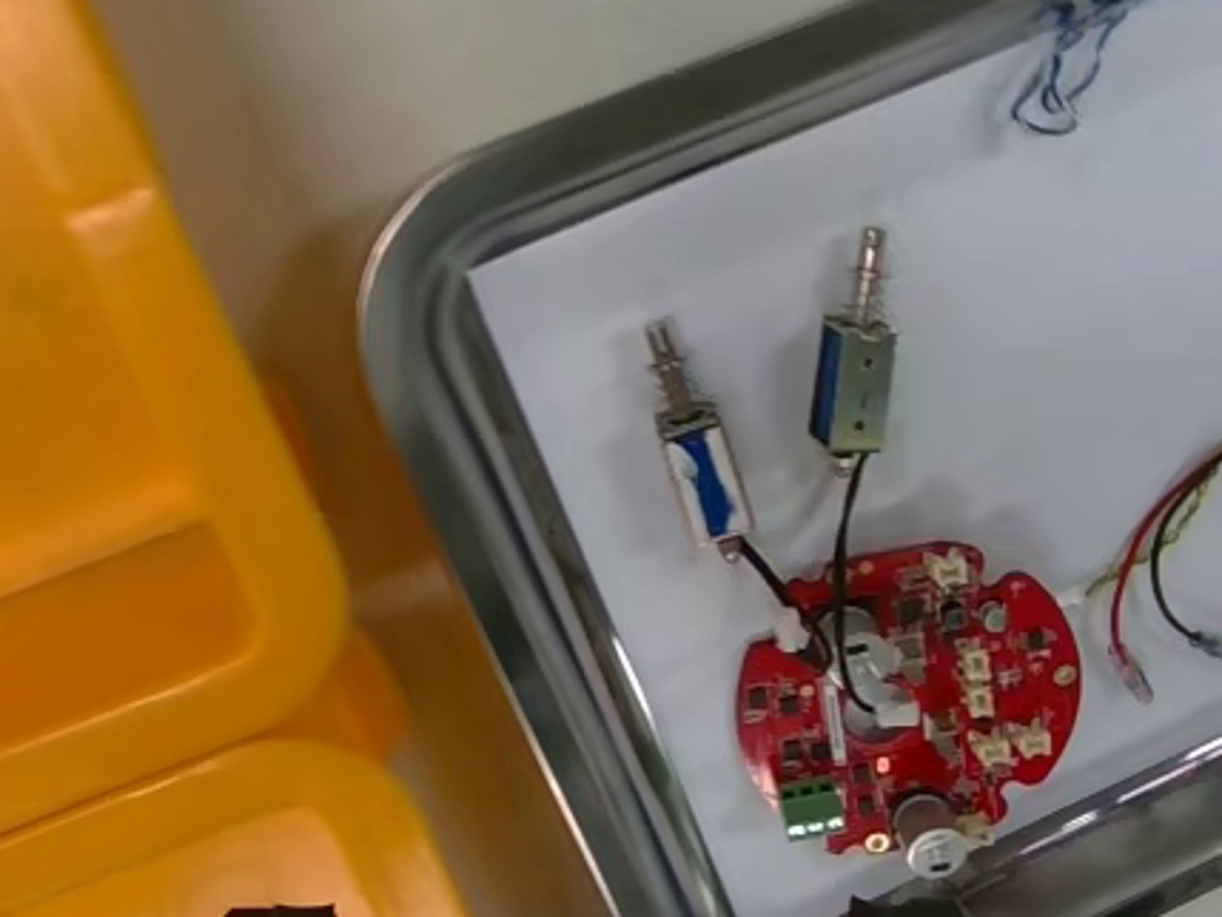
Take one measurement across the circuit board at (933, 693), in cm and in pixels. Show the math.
Real size ≈ 8.9 cm
Edge pixels: (739, 722), (1077, 672)
Size in the image = √((1077 − 739)² + (722 − 672)²) = 342 px
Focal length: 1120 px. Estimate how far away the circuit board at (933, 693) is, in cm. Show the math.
Depth = focal length × real size / size in the image = 1120 × 8.9 / 342 = 29.1 cm
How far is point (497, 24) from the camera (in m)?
0.235
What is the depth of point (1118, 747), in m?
0.321
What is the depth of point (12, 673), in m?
0.217
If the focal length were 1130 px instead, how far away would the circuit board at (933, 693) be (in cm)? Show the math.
Depth = focal length × real size / size in the image = 1130 × 8.9 / 342 = 29.4 cm
